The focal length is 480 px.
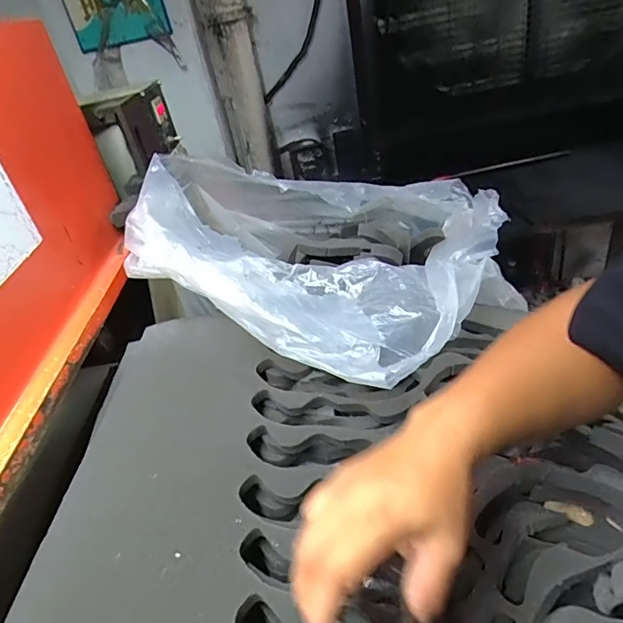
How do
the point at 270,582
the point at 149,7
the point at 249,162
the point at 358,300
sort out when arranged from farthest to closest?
1. the point at 249,162
2. the point at 149,7
3. the point at 358,300
4. the point at 270,582

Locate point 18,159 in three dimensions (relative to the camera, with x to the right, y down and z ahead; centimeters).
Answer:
(-34.1, -17.7, 55.3)

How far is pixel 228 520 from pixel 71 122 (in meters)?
0.598

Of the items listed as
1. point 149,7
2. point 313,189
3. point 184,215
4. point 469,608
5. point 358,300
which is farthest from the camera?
point 149,7

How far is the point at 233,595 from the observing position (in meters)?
0.365

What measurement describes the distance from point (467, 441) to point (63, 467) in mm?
499

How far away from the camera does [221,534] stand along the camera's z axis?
406 mm

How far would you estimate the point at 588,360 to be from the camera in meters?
0.350

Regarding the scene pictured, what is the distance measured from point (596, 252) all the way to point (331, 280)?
1896mm

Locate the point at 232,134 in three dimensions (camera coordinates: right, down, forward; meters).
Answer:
(-0.268, -0.600, 1.611)

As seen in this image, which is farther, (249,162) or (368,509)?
(249,162)

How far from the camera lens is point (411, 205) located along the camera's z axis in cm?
91.2

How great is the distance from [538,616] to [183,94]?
1.499 meters

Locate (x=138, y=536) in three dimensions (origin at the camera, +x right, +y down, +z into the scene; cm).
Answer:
(-15.0, 19.4, 41.1)

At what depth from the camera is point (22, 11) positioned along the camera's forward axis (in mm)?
1321

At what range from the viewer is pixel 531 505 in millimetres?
388

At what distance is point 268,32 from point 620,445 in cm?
145.9

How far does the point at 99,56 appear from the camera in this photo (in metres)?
1.360

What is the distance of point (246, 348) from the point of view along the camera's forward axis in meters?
0.620

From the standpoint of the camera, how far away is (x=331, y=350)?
0.521 m

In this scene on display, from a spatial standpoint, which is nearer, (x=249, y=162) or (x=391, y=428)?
(x=391, y=428)

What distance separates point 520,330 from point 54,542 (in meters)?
0.440

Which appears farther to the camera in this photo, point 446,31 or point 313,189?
point 446,31
